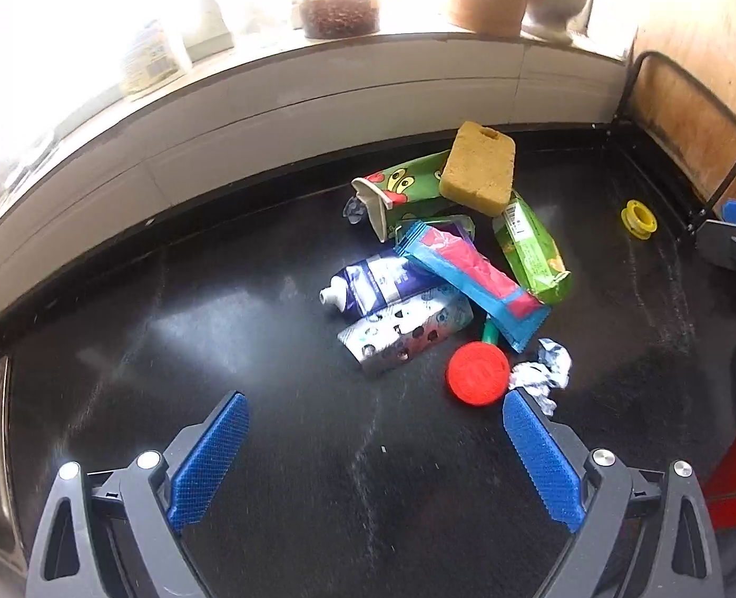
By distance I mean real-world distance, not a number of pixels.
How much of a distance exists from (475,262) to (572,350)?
0.130 meters

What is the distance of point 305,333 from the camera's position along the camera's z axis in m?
0.280

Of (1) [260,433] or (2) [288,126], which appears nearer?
(1) [260,433]

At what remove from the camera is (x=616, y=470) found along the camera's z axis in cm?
5.5

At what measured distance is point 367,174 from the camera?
1.186 feet

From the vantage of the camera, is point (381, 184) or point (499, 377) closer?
point (499, 377)

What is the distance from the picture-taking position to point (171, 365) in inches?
10.65

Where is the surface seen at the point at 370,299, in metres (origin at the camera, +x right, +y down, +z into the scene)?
(0.002, 0.000, 0.271)

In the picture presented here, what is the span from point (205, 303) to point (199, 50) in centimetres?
28.6

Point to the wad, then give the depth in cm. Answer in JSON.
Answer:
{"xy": [539, 374], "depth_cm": 22.2}

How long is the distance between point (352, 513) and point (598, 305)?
30.4cm

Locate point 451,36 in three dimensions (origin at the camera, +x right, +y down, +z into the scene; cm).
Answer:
(8.4, -26.9, 24.2)

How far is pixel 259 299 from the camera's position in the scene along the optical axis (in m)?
0.299

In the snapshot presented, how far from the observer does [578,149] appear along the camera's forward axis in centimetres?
39.9

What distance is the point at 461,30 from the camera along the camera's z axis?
0.789 feet

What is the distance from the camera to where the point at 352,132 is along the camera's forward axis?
324mm

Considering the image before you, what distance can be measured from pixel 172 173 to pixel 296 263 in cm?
17.7

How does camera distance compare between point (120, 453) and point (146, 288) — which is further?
point (146, 288)
